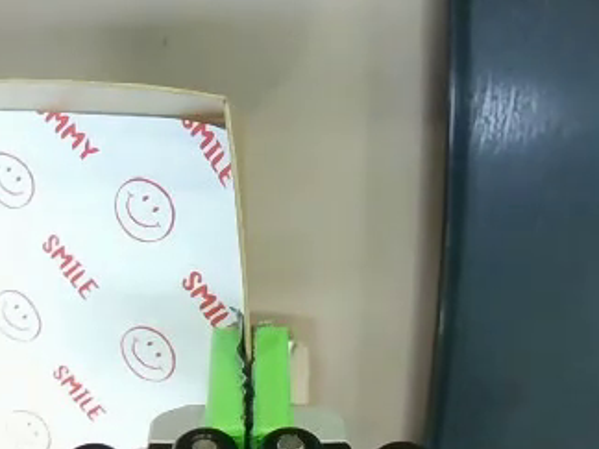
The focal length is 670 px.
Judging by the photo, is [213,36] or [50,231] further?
[213,36]

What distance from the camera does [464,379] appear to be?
15.55 inches

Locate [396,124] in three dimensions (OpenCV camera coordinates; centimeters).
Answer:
(5.3, -5.3, 35.6)

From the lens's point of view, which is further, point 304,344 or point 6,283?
point 304,344

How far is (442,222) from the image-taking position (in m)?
0.366

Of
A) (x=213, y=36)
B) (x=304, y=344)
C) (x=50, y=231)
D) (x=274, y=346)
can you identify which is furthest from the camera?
(x=304, y=344)

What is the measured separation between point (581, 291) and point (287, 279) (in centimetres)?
17.8

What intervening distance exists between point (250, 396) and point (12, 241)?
0.075 metres

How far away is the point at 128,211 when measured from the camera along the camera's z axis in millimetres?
150

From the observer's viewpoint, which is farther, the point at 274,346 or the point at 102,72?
the point at 102,72

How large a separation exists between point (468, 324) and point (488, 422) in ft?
0.237

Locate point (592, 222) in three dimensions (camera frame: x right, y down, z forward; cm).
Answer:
(17.3, 0.1, 37.2)

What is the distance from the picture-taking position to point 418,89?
351 millimetres

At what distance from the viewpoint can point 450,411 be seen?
400 mm

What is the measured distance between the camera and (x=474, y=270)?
1.236 feet

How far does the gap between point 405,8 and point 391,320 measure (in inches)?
6.91

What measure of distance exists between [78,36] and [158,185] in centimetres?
23.0

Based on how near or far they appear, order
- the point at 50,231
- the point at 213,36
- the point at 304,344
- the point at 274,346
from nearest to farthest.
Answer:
the point at 274,346
the point at 50,231
the point at 213,36
the point at 304,344

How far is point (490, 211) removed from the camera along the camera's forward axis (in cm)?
36.9

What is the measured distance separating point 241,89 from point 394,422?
8.72 inches

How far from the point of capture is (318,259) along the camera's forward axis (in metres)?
0.375

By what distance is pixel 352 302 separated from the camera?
38.3 cm

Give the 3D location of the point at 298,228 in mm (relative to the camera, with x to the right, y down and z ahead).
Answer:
(0, 2, 370)
